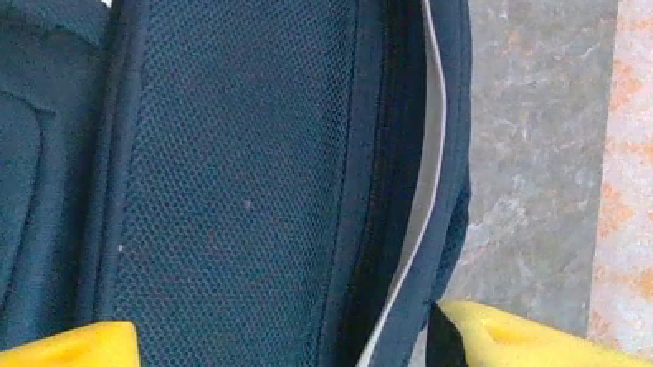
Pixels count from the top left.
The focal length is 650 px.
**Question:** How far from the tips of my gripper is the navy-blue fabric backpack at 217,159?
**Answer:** 10.8 cm

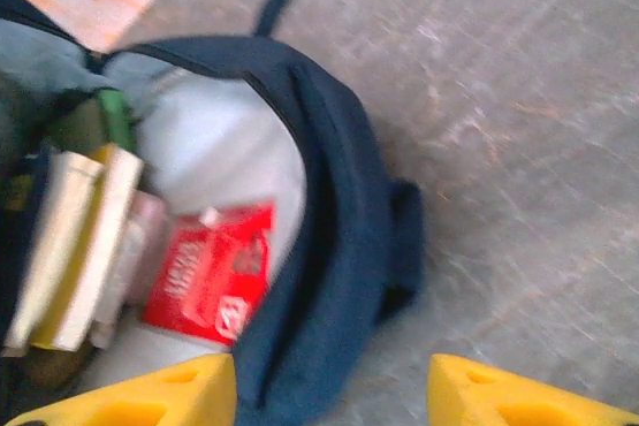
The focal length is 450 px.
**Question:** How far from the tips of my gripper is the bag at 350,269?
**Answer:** 6.9 cm

